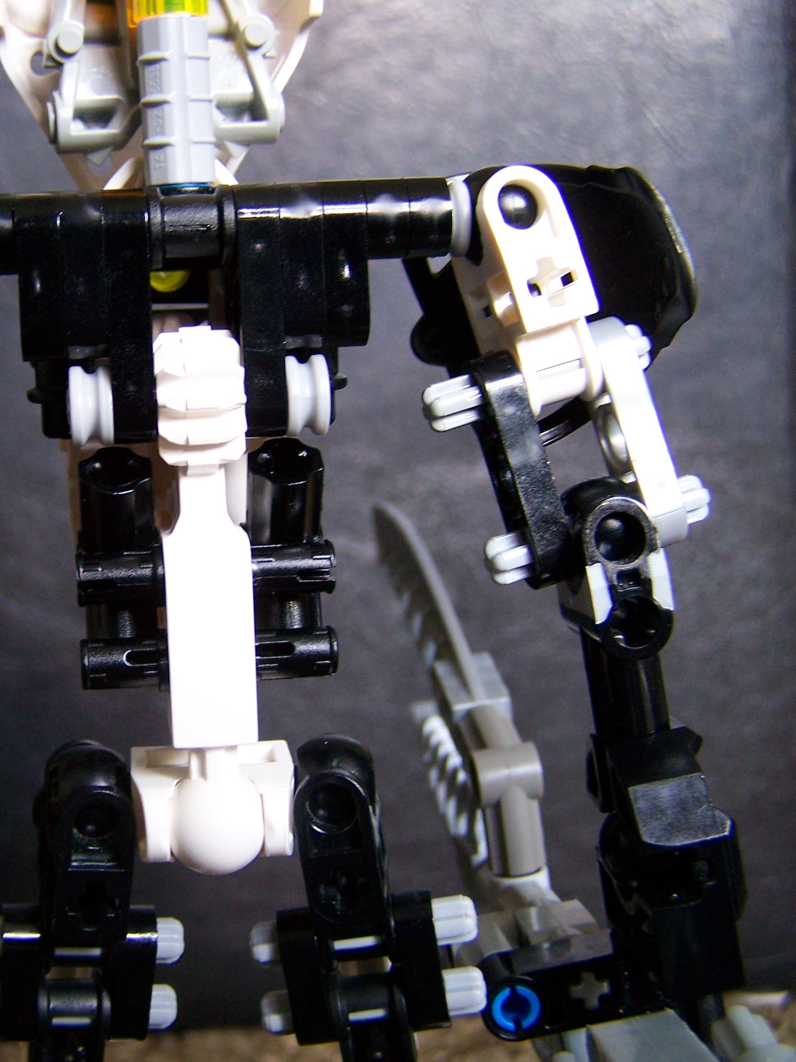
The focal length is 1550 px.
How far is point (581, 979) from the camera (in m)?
0.168
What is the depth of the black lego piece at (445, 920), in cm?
16.3
